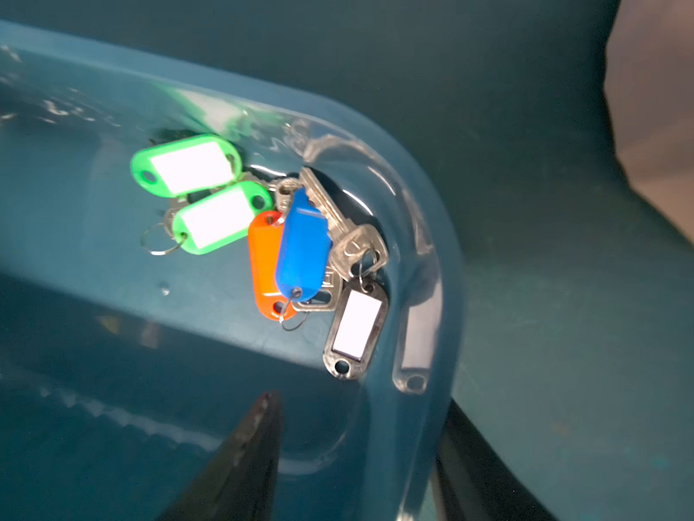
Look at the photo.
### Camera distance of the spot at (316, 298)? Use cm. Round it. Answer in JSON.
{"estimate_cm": 14}

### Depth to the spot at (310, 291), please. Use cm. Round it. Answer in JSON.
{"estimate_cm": 13}

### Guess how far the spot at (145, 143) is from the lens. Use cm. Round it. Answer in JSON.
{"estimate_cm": 14}

